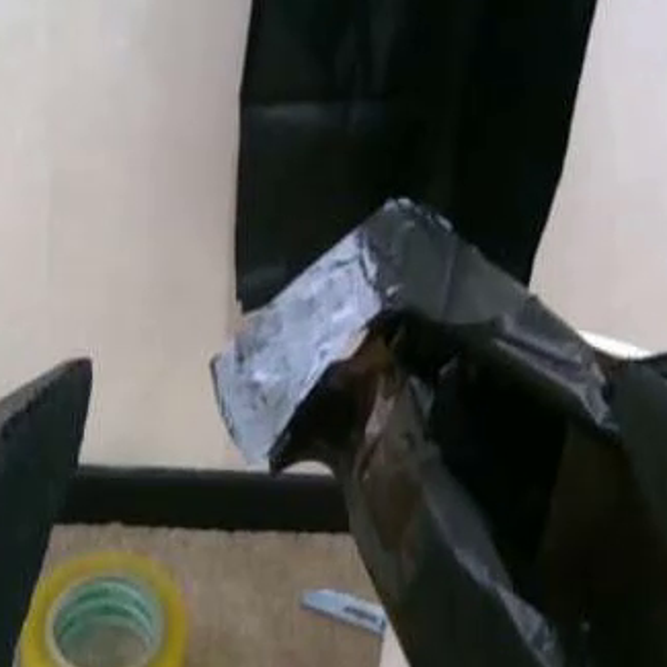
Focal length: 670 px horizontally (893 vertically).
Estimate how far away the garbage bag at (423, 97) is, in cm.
44.0
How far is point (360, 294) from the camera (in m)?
0.347
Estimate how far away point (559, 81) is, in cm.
43.6
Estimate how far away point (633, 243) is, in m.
0.625
